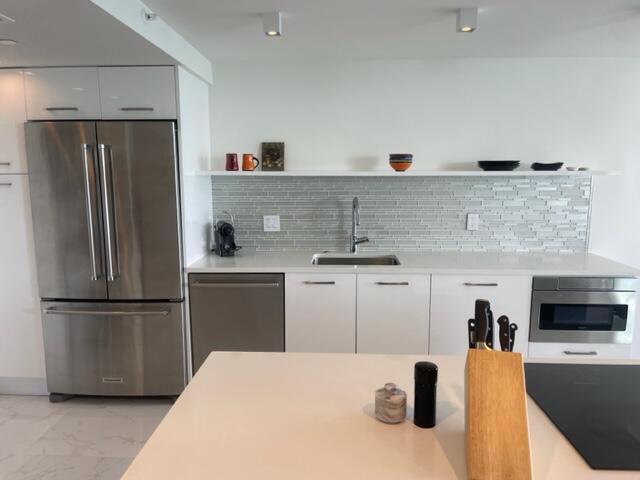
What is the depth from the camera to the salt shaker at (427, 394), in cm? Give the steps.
Edge pixels: (426, 361), (425, 428)
Physical span across the view ≈ 16.0 cm
Span in the image = √((426 − 425)² + (428 − 361)²) = 67 px
Focal length ≈ 480 px
Distance = focal length × physical span / span in the image = 480 × 16.0 / 67 = 114.6 cm
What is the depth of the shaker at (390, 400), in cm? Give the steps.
Edge pixels: (390, 382), (390, 424)
Physical span across the view ≈ 10.2 cm
Span in the image = 424 − 382 = 42 px
Distance = focal length × physical span / span in the image = 480 × 10.2 / 42 = 116.6 cm
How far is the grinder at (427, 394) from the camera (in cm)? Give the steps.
Edge pixels: (426, 361), (425, 428)
Physical span across the view ≈ 16.0 cm
Span in the image = √((426 − 425)² + (428 − 361)²) = 67 px
Distance = focal length × physical span / span in the image = 480 × 16.0 / 67 = 114.6 cm
